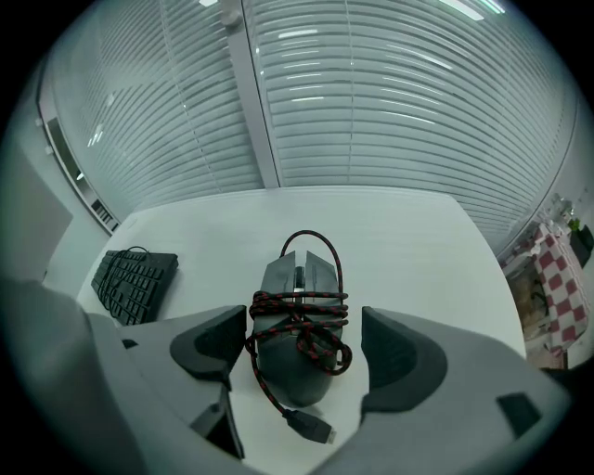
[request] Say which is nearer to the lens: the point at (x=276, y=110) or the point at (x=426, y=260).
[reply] point at (x=426, y=260)
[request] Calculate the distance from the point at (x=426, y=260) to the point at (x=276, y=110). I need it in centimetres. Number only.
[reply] 48.2
